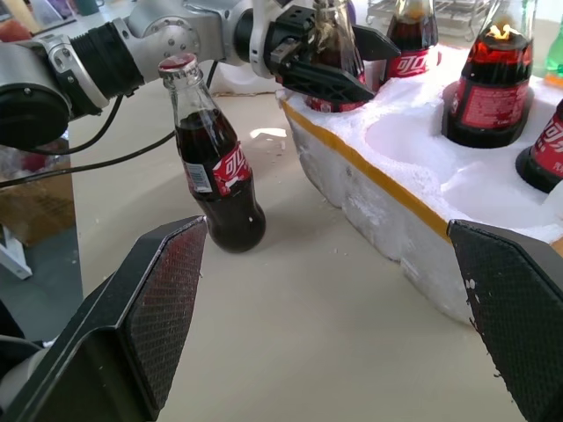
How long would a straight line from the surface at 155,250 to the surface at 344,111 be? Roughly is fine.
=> 25 cm
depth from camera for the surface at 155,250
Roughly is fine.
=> 7 cm
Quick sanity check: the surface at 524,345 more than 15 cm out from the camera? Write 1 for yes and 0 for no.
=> 0
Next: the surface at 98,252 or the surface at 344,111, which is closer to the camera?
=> the surface at 344,111
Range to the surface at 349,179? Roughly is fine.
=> 28 cm
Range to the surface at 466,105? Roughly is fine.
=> 27 cm
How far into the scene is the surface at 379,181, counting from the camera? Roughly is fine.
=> 24 cm
